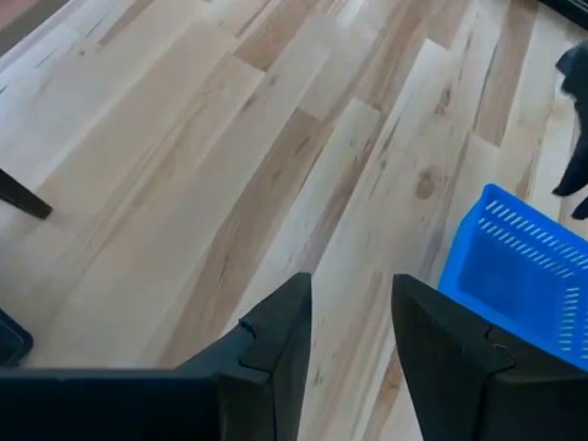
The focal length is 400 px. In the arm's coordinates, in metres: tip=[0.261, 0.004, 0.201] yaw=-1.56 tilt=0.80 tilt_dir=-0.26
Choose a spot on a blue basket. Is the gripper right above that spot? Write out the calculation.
Blue basket: pixel (528, 275)
Spot straight below the gripper: (259, 360)
Error right in the image ≈ 0.266 m
Error up in the image ≈ 0.087 m
Image right, in the arm's axes = (cos(yaw), sin(yaw)) = (cos(-1.56), sin(-1.56)) = (0.011, -1.000)
Image up, in the arm's axes = (-sin(yaw), cos(yaw)) = (1.000, 0.011)
Move = error right × image right + error up × image up = 0.266 × (0.011, -1.000) + 0.087 × (1.000, 0.011) = (0.090, -0.265) m
Target = tip + move = (0.261, 0.004) + (0.090, -0.265) = (0.351, -0.261) m
Distance to move = √(0.090² + (-0.265)²) = 0.280 m
Lined up (within 0.02 m)? 0.280 ≥ 0.02, so no
